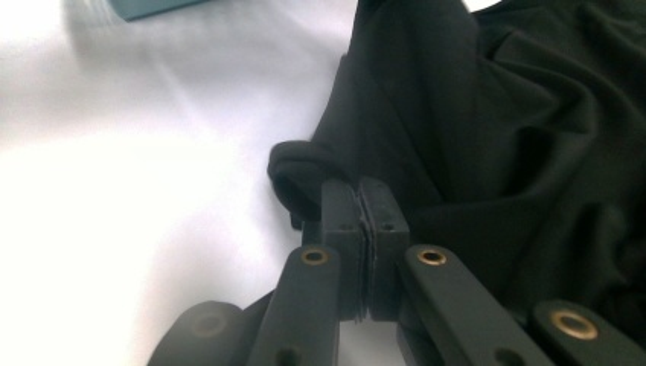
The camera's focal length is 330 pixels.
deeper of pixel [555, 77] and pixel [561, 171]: Pixel [555, 77].
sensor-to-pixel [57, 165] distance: 17.2 centimetres.
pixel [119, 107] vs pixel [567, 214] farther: Pixel [119, 107].
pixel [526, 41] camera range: 20.7 centimetres.
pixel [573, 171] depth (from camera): 13.9 centimetres.
